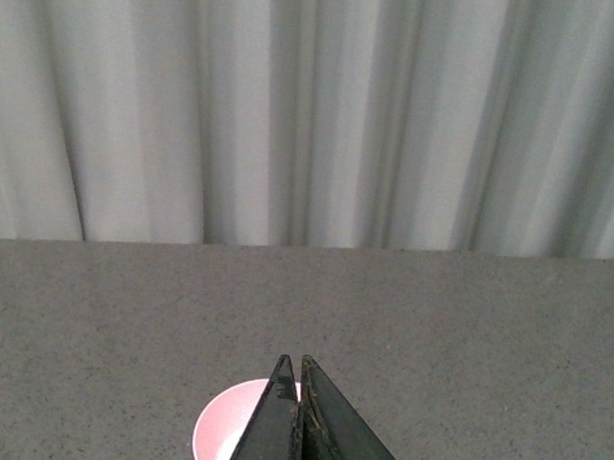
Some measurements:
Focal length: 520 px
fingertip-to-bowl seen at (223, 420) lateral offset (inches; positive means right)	-1
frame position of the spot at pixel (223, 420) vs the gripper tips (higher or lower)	lower
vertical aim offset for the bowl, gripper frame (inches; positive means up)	-10
